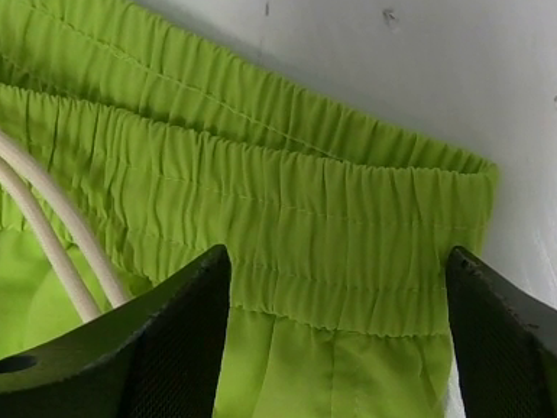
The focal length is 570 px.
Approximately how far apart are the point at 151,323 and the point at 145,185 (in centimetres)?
8.4

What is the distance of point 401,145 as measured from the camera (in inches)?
6.23

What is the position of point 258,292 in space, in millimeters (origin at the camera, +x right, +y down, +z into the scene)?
(-6, 25, 169)

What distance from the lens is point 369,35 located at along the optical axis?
0.515 feet

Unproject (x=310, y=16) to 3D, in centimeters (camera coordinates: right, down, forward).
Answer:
(0.9, -5.4, 16.2)

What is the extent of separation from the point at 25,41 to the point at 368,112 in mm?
114

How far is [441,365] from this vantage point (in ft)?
0.531

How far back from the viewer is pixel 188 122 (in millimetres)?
176

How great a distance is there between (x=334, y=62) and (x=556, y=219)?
7.5 cm

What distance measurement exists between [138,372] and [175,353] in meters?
0.018

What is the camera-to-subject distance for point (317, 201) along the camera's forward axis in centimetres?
16.2

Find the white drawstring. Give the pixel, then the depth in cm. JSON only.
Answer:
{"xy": [13, 175], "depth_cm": 18.0}

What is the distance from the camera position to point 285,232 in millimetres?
165

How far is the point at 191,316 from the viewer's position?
0.121 m

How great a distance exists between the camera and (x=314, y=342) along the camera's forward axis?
0.549 feet

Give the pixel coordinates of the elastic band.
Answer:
(303, 219)
